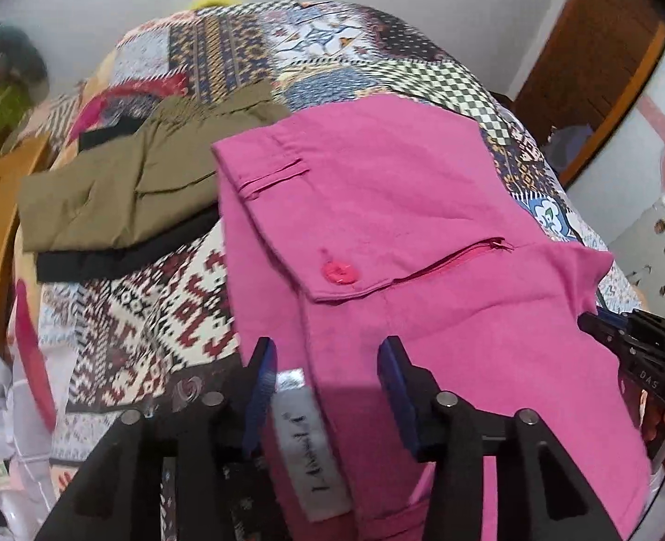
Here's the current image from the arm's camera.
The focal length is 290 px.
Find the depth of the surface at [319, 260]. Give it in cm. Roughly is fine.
14 cm.
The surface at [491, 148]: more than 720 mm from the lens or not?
no
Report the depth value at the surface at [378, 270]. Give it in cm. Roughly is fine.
14 cm from the camera.
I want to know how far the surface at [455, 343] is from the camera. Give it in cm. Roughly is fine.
Close to 13 cm.
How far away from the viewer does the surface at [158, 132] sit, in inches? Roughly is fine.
Approximately 10 in.
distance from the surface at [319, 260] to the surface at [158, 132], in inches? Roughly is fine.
The distance is about 11 in.
